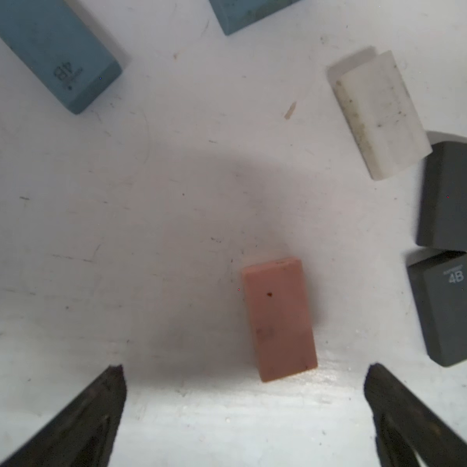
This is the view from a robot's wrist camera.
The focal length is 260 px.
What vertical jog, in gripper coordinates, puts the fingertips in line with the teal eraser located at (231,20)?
The up/down move of the end effector in its own frame that lines it up with the teal eraser located at (231,20) is 10.9 centimeters up.

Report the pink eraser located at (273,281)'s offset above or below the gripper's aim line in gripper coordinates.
The up/down move of the end effector in its own frame that lines it up with the pink eraser located at (273,281) is 2.3 centimeters up.

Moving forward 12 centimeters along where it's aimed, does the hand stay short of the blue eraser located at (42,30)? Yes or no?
no

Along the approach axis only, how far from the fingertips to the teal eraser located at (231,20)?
Approx. 6.1 centimeters.

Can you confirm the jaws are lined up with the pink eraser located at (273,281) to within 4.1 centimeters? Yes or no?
yes

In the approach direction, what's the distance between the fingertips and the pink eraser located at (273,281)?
Looks like 2.3 centimeters.

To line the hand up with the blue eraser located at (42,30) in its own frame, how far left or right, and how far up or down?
You'd move 7.0 centimeters to the left and 10.5 centimeters up.

